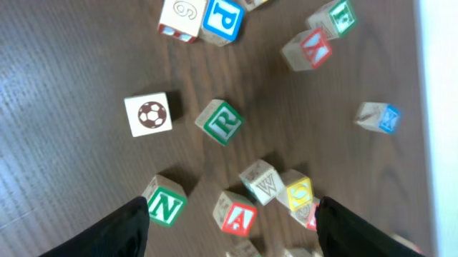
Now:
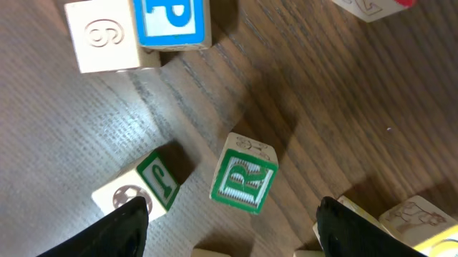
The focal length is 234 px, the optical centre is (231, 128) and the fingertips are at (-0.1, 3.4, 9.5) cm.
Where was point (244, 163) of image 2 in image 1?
[228, 112]
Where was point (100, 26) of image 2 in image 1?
[185, 5]
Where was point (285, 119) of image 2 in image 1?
[245, 104]
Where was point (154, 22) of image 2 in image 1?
[214, 19]
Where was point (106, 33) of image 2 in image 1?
[187, 10]
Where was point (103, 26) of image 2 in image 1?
[187, 6]
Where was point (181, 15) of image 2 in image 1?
[228, 23]
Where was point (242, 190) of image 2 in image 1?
[221, 127]
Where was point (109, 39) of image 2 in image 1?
[187, 14]
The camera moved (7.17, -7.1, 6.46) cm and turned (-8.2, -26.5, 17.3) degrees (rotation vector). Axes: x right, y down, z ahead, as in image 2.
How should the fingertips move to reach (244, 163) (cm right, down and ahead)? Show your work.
Match in image 1: (228, 112)
Lens distortion: small
Without the rotation = (228, 112) rotated by (8.2, 26.5, -17.3) degrees = (332, 58)
Disparity in y = 58 - 163 = -105 px
Pixels from centre = 58 - 128 = -70 px
Depth = (focal length * move down - pixels from centre * move ahead) / disparity = (234 * (-7.1) - (-70) * 6.46) / (-105) = (-1661.4 - (-452.2)) / (-105) = -1209.2 / (-105) = 11.5 cm
Right of the camera = (x - centre x) * depth / focal length = (244 - 231) * 11.5 / 234 = 0.6 cm
Down from the camera = (y - centre y) * depth / focal length = (163 - 128) * 11.5 / 234 = 1.7 cm
Offset = (right, down, depth) - fingertips = (0.6, 1.7, 11.5) - (-0.1, 3.4, 9.5) = (0.7, -1.7, 2.0) cm
Would closing now pinch that exact spot? no
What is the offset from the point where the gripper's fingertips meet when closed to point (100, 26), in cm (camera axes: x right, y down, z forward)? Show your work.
Match in image 1: (185, 5)
Lens distortion: small
Without the rotation = (185, 5) rotated by (8.2, 26.5, -17.3) degrees = (251, -34)
Disparity in x = 251 - 100 = 151 px
Pixels from centre = 251 - 231 = 20 px
Depth = (focal length * move right - pixels from centre * move ahead) / disparity = (234 * 7.17 - 20 * 6.46) / 151 = (1677.78 - 129.2) / 151 = 1548.58 / 151 = 10.3 cm
Right of the camera = (x - centre x) * depth / focal length = (100 - 231) * 10.3 / 234 = -5.8 cm
Down from the camera = (y - centre y) * depth / focal length = (26 - 128) * 10.3 / 234 = -4.5 cm
Offset = (right, down, depth) - fingertips = (-5.8, -4.5, 10.3) - (-0.1, 3.4, 9.5) = (-5.7, -7.9, 0.8) cm
Would closing now pinch that exact spot? no
